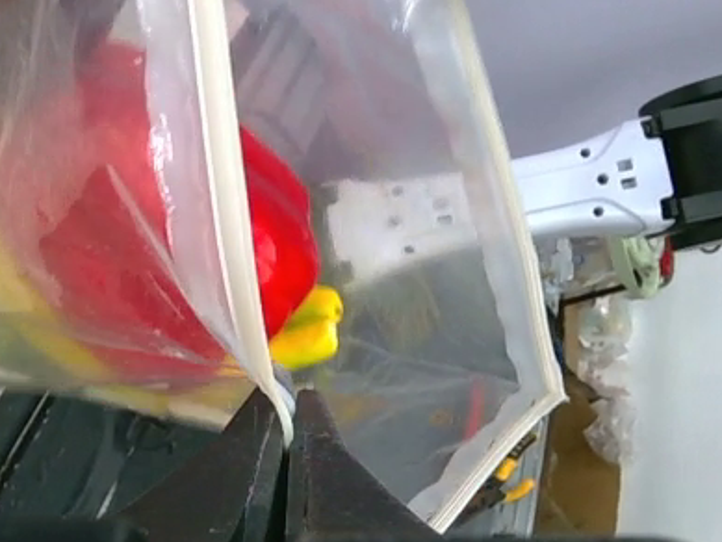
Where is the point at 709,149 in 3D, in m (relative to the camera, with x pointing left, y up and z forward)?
(-0.191, 0.066, 0.414)

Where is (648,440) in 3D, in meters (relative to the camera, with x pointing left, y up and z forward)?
(-0.959, -0.570, 2.450)

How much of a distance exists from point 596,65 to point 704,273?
2.348 meters

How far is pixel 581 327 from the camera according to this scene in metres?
2.748

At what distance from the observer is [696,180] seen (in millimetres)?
418

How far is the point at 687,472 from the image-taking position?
2.307 meters

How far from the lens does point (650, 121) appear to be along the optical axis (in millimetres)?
422

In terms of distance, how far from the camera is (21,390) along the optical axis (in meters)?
0.407

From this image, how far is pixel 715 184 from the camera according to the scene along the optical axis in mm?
414

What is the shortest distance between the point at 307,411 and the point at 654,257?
85.9cm

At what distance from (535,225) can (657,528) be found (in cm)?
214.7

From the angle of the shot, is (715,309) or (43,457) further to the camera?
(715,309)

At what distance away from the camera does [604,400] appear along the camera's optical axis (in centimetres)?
253.1

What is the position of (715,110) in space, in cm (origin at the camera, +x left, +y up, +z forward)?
(-19.3, 8.7, 41.2)

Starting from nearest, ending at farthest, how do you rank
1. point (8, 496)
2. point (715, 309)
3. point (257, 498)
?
1. point (257, 498)
2. point (8, 496)
3. point (715, 309)

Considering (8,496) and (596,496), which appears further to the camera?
(596,496)

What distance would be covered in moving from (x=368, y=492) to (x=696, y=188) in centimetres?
38.6

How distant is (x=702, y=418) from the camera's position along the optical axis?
2.394 metres

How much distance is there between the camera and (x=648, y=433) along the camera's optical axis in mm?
2469

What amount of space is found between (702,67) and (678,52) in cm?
3.1

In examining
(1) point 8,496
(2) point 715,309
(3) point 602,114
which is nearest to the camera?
(1) point 8,496

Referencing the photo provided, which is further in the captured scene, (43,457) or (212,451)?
(43,457)

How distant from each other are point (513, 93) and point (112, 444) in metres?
0.485
